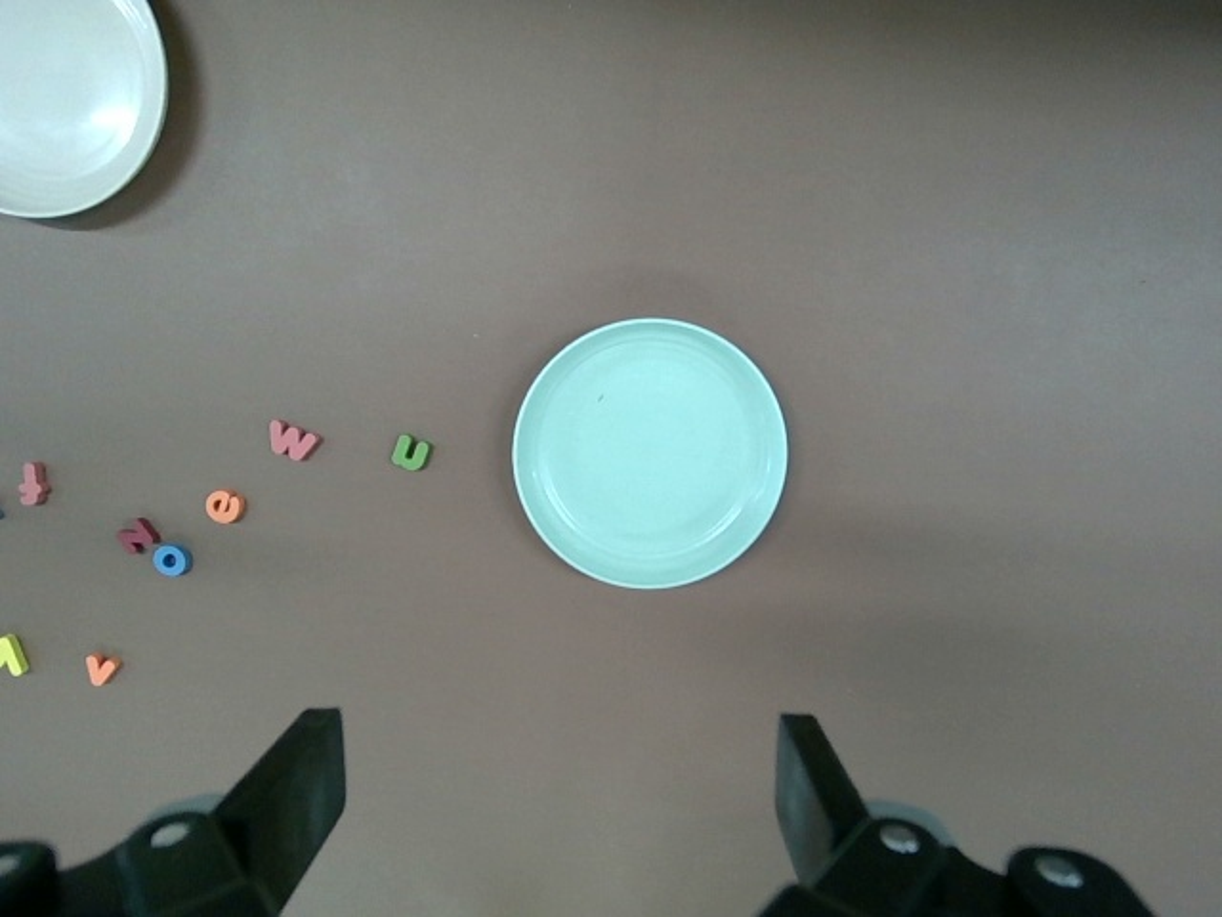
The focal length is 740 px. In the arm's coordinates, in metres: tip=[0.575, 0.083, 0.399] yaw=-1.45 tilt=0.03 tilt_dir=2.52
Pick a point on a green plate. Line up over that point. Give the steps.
Green plate: at (652, 453)
Spot straight below the gripper: (608, 466)
Gap right in the image ≈ 0.032 m
Gap up in the image ≈ 0.008 m
Image right, in the arm's axes = (cos(yaw), sin(yaw)) = (cos(-1.45), sin(-1.45)) = (0.121, -0.993)
Image up, in the arm's axes = (-sin(yaw), cos(yaw)) = (0.993, 0.121)
Move = gap right × image right + gap up × image up = 0.032 × (0.121, -0.993) + 0.008 × (0.993, 0.121) = (0.012, -0.031) m
Target = tip + move = (0.575, 0.083) + (0.012, -0.031) = (0.587, 0.052) m
Distance to move = √(0.012² + (-0.031)²) = 0.033 m
Lined up already (within 0.02 m)? 0.033 ≥ 0.02, so no
